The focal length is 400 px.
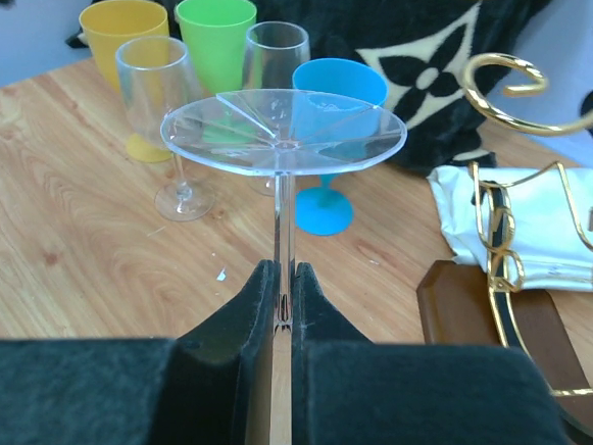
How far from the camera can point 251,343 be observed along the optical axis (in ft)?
0.248

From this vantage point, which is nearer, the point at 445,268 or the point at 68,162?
the point at 445,268

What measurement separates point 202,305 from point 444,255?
26.2 cm

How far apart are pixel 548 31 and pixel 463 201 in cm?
28.5

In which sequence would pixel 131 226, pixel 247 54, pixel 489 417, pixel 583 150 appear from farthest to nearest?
pixel 583 150 > pixel 131 226 > pixel 247 54 > pixel 489 417

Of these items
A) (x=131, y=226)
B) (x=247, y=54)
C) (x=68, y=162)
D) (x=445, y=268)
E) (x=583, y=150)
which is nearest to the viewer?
(x=247, y=54)

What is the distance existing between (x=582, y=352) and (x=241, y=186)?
0.395 metres

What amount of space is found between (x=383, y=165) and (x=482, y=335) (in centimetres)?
25.0

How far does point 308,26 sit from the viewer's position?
0.443 metres

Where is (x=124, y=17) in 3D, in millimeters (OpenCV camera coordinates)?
(-187, -222, 430)

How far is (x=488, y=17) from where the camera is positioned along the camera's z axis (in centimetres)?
41.9

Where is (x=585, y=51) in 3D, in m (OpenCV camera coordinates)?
(0.382, -0.226, 0.510)

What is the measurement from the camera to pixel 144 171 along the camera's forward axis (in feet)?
1.613

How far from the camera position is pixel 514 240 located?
419 mm

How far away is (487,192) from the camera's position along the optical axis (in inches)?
15.17

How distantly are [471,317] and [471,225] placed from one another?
11.8 cm

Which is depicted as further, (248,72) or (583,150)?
(583,150)

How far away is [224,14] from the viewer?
0.454 metres

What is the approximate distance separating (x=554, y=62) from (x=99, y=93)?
0.657m

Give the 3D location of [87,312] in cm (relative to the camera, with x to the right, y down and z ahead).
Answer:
(-19.3, 8.3, 36.8)

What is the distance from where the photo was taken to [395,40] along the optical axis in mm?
412

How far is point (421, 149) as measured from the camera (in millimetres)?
468

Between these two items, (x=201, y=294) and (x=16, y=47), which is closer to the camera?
(x=201, y=294)
